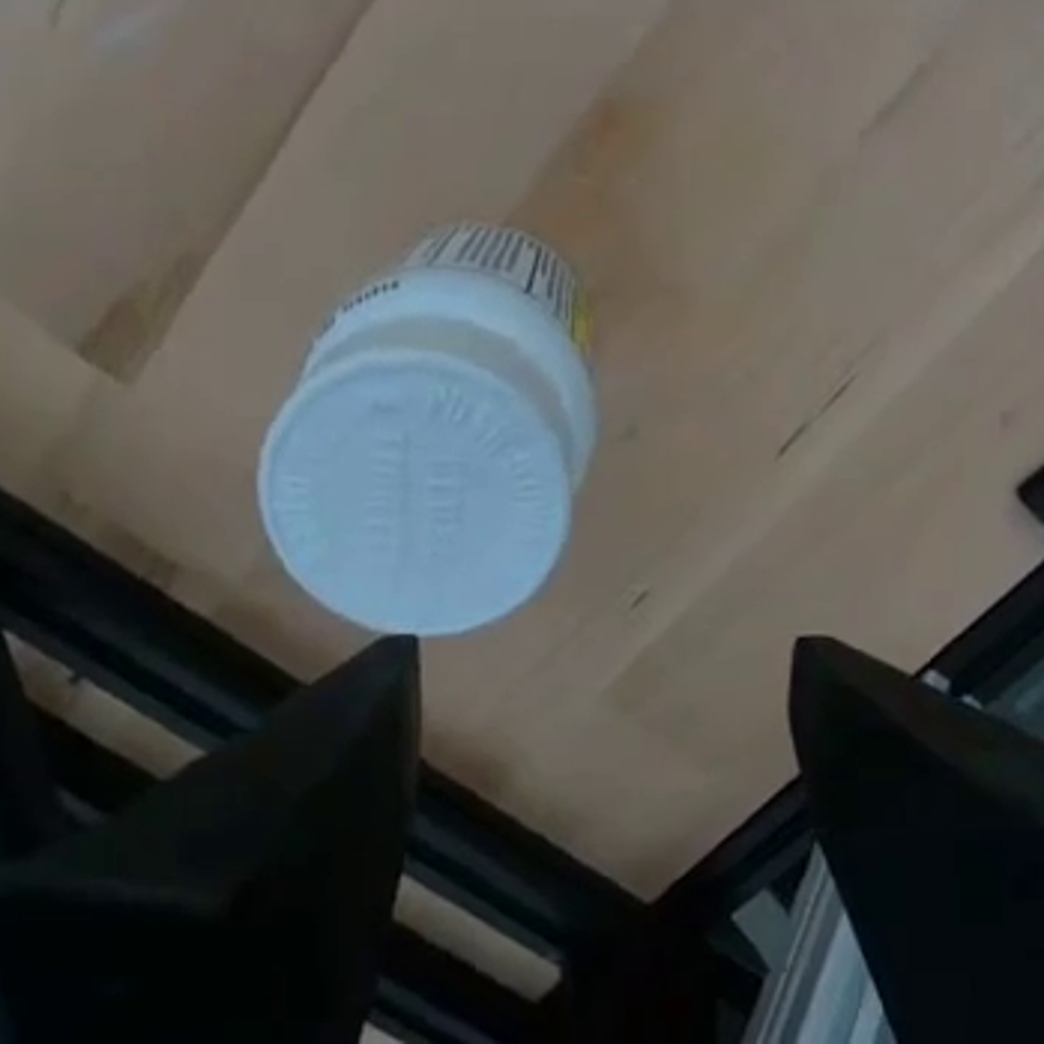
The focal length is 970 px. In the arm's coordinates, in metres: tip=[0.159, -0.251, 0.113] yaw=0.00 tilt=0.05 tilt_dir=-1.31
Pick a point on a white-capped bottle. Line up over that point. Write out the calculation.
White-capped bottle: at (435, 465)
Going straight down, the gripper lands at: (568, 384)
Offset right in the image ≈ -0.023 m
Offset up in the image ≈ 0.013 m (as if seen from straight overhead; perspective puts the point's pixel below the landing spot)
Image right, in the arm's axes = (cos(yaw), sin(yaw)) = (cos(0.00), sin(0.00)) = (1.000, 0.000)
Image up, in the arm's axes = (-sin(yaw), cos(yaw)) = (0.000, 1.000)
Move = offset right * image right + offset up * image up = -0.023 * (1.000, 0.000) + 0.013 * (0.000, 1.000) = (-0.023, 0.013) m
Goal = tip + move = (0.159, -0.251) + (-0.023, 0.013) = (0.136, -0.238) m
Distance to move = sqrt((-0.023)^2 + 0.013^2) = 0.026 m
Lined up to begin with (within 0.02 m)? 0.026 >= 0.02, so no
